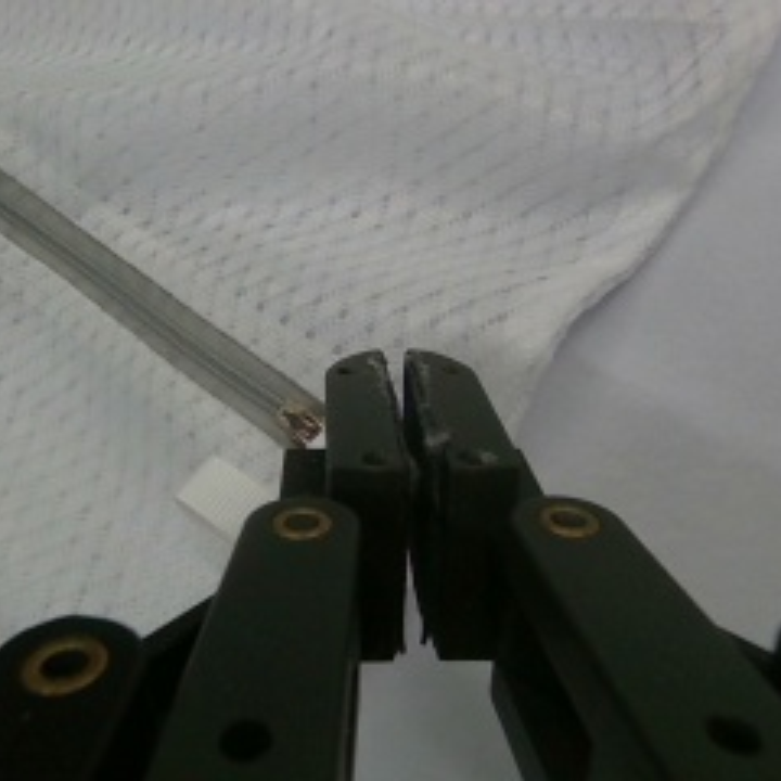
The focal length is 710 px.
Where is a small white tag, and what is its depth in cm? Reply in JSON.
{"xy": [219, 489], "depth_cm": 13.1}
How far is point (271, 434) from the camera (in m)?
0.13
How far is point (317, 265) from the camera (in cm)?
15.6
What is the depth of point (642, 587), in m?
0.06
